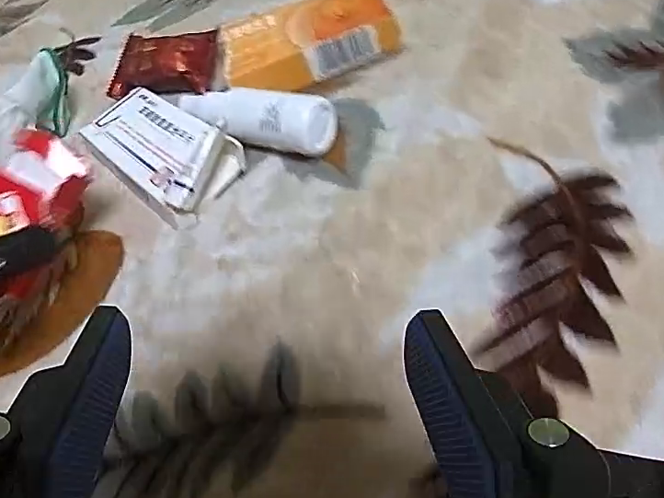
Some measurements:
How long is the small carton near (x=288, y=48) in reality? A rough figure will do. about 0.10 m
